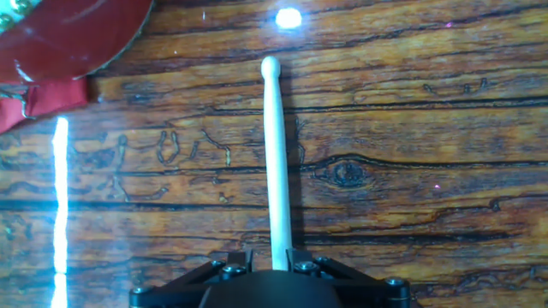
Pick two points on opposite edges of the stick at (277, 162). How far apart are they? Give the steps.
Actual size: about 1.5 cm
Edge pixels: (265, 164), (286, 162)
Size in the image = sqrt((286 - 265)^2 + (164 - 162)^2) = 21 px
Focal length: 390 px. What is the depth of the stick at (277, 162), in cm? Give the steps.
Distance = focal length * actual size / size in the image = 390 * 1.5 / 21 = 27.9 cm
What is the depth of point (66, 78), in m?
0.278
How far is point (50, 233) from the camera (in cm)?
31.0
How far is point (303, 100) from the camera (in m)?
0.289
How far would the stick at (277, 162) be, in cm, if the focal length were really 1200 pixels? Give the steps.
Distance = focal length * actual size / size in the image = 1200 * 1.5 / 21 = 85.7 cm
